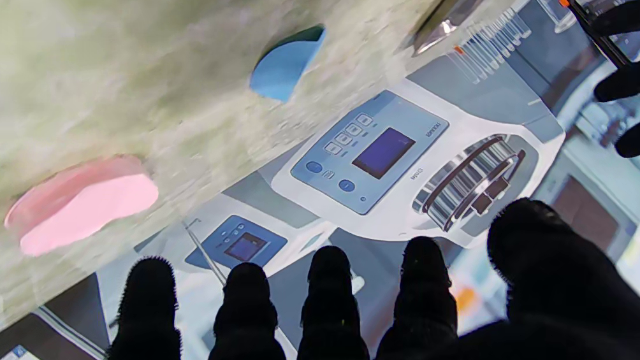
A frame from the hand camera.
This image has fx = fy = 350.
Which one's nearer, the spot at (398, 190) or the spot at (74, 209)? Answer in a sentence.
Depth-wise, of the spot at (398, 190) and the spot at (74, 209), the nearer is the spot at (74, 209).

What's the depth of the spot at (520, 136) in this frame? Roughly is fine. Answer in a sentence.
The camera's distance to the spot at (520, 136) comes out to 86cm.

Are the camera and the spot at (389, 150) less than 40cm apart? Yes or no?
No.

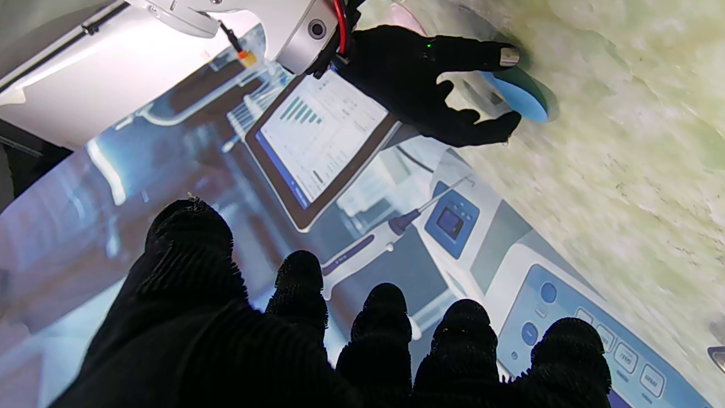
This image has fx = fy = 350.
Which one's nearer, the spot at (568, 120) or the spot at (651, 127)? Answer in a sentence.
Depth-wise, of the spot at (568, 120) and the spot at (651, 127), the nearer is the spot at (651, 127).

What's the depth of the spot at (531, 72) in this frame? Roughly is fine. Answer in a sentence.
The camera's distance to the spot at (531, 72) comes out to 28cm.

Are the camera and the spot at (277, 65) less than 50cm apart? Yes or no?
No.

